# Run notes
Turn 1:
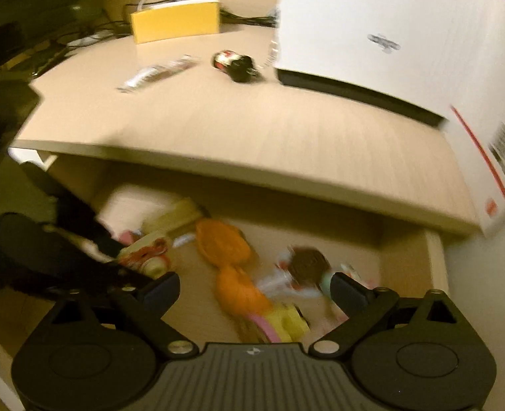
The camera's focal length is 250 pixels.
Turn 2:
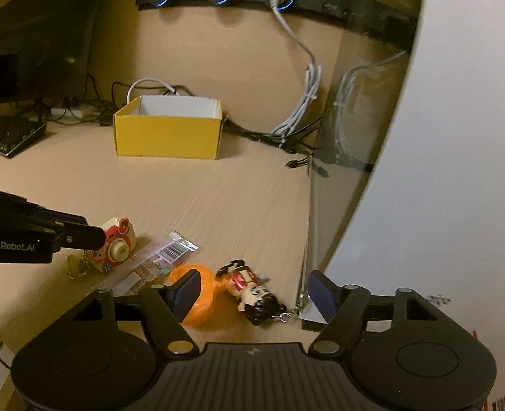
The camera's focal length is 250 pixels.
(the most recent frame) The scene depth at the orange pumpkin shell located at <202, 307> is 6.4 inches.
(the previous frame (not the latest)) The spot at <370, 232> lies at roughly 10.1 inches from the camera.
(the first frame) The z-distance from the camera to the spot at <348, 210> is 10.9 inches.
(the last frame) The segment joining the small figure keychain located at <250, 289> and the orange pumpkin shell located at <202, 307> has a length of 1.5 inches.
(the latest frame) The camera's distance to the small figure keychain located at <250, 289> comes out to 6.9 inches.
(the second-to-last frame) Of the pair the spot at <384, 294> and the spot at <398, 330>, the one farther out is the spot at <384, 294>.
